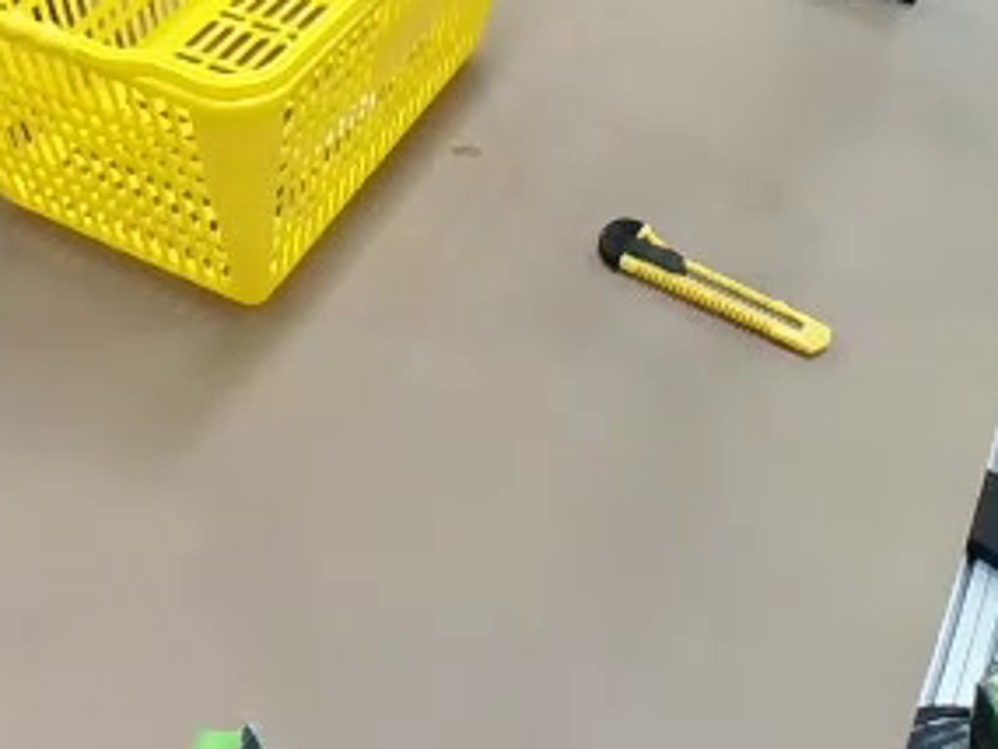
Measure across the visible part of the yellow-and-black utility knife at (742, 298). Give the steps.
True span: about 14.2 cm
Edge pixels: (604, 235), (830, 339)
Apparent span = sqrt((830 - 604)^2 + (339 - 235)^2) = 249 px
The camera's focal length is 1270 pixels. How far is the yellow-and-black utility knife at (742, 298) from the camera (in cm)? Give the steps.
Depth = focal length * true span / apparent span = 1270 * 14.2 / 249 = 72.4 cm
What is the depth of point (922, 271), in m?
0.753
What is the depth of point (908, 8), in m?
0.937
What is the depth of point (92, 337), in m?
0.653
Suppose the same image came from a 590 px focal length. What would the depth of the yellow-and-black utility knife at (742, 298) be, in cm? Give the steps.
Depth = focal length * true span / apparent span = 590 * 14.2 / 249 = 33.6 cm
